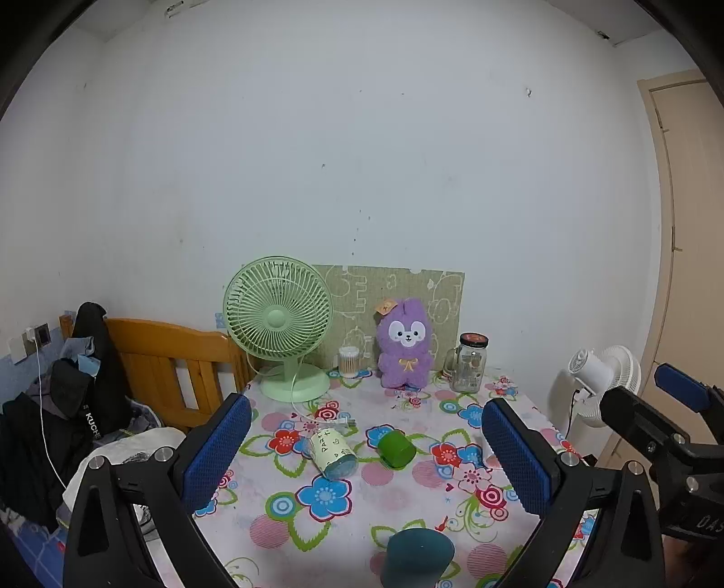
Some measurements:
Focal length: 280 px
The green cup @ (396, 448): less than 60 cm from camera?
Yes.

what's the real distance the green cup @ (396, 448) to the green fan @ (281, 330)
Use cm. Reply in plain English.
The green cup @ (396, 448) and the green fan @ (281, 330) are 29.5 cm apart.

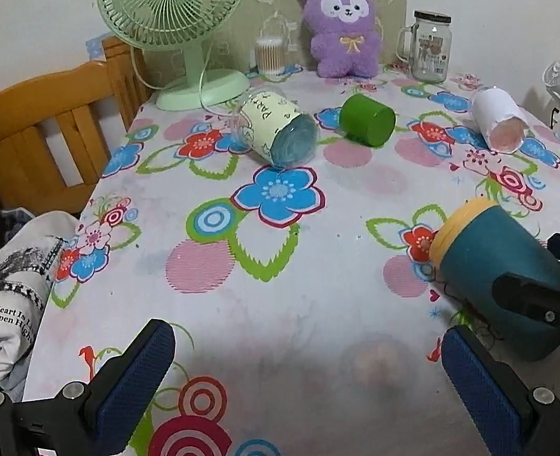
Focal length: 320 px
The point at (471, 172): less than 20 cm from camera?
No.

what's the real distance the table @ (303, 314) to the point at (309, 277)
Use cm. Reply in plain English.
The table @ (303, 314) and the point at (309, 277) are 3.0 cm apart.

